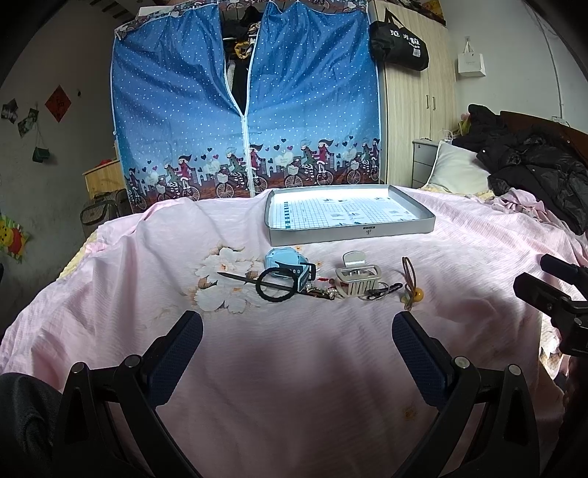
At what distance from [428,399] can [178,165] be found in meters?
1.288

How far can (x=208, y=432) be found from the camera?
11.2 centimetres

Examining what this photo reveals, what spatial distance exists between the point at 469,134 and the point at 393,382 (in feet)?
4.532

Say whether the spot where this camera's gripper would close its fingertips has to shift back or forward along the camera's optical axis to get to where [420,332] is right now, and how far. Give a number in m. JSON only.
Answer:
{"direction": "back", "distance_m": 0.049}

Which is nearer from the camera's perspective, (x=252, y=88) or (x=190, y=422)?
(x=190, y=422)

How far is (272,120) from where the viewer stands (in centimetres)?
101.2

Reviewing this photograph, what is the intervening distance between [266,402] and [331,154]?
1200 millimetres

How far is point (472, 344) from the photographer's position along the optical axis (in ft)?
0.558

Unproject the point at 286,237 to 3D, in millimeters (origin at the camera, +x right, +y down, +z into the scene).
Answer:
(-16, -19, 410)

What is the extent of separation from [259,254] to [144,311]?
21.3 centimetres

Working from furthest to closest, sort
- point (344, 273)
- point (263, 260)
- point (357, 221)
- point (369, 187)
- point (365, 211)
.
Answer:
point (369, 187)
point (365, 211)
point (357, 221)
point (263, 260)
point (344, 273)

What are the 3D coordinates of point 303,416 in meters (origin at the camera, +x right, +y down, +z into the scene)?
(0.006, 0.124, 0.133)

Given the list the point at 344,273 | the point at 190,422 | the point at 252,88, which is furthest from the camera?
the point at 252,88

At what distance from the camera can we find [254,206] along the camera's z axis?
1.871ft

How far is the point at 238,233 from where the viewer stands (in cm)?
45.6

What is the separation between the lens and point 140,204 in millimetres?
1104

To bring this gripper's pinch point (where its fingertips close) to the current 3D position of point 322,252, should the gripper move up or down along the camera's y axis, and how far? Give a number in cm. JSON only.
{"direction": "up", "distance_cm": 2.8}

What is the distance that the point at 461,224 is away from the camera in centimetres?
42.1

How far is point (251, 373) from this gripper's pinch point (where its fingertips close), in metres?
0.088

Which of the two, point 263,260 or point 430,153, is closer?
point 263,260

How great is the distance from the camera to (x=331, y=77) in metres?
0.944

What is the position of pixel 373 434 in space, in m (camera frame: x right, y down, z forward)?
(0.057, 0.135, 0.114)

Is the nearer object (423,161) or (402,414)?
(402,414)

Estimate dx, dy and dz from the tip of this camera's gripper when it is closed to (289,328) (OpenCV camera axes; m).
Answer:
(-0.006, 0.048, 0.092)

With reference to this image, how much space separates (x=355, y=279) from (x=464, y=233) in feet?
1.061

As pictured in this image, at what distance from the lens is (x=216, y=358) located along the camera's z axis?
0.590 feet

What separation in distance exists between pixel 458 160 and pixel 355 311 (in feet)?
3.336
